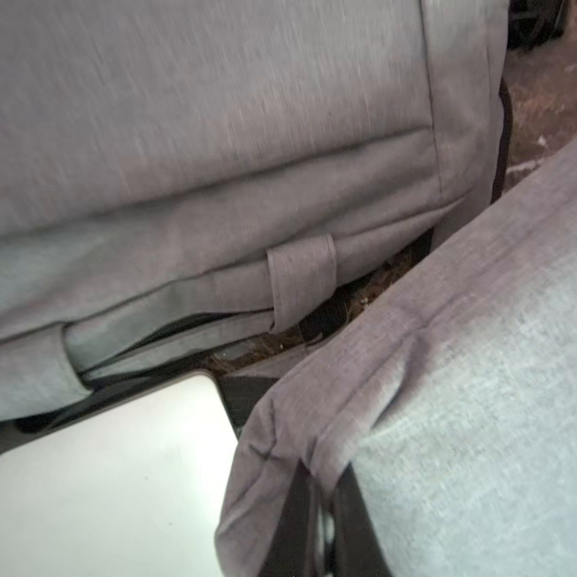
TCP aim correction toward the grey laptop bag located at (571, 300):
right by 7.1 centimeters / up by 4.3 centimeters
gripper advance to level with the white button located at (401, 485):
white button not visible
